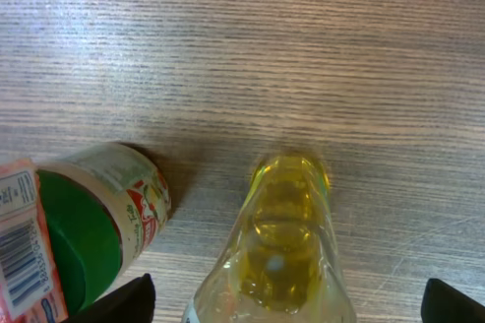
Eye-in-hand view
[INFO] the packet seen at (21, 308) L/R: left
